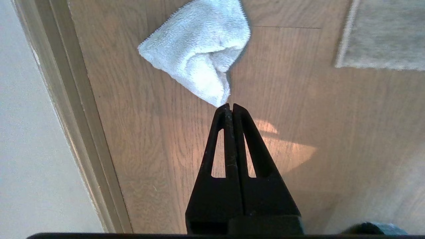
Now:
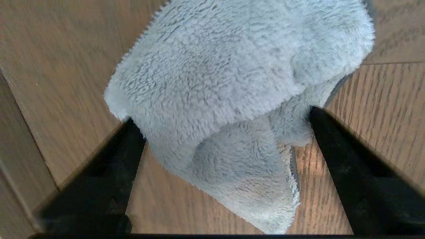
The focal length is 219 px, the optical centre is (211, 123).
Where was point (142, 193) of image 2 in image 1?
[147, 93]
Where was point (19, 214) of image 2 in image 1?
[77, 101]
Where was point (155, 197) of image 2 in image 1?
[154, 95]
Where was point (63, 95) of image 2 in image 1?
[108, 32]
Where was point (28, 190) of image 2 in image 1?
[80, 89]
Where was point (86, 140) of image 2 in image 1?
[117, 60]
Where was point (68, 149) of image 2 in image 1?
[104, 66]
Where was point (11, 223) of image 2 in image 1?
[74, 105]
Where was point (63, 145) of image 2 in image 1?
[102, 63]
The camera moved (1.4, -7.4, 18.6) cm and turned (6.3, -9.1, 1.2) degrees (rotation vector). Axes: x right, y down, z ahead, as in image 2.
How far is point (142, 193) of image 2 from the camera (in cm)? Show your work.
Match in image 1: (147, 93)
Lens distortion: small
Corrected for the turn = (147, 93) rotated by (-6.3, 9.1, -1.2) degrees = (183, 119)
Shift in y = 119 − 193 = -74 px
Pixels from centre = 119 − 123 = -4 px
Depth = (focal length × move down − pixels from centre × move ahead) ÷ shift = (219 × (-7.4) − (-4) × 18.6) ÷ (-74) = (-1620.6 − (-74.4)) ÷ (-74) = -1546.2 ÷ (-74) = 20.9 cm
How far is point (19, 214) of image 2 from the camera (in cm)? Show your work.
Match in image 1: (77, 101)
Lens distortion: small
Corrected for the turn = (77, 101) rotated by (-6.3, 9.1, -1.2) degrees = (121, 128)
Shift in x = 121 − 19 = 102 px
Pixels from centre = 121 − 211 = -90 px
Depth = (focal length × move right − pixels from centre × move ahead) ÷ shift = (219 × 1.4 − (-90) × 18.6) ÷ 102 = (306.6 − (-1674)) ÷ 102 = 1980.6 ÷ 102 = 19.4 cm
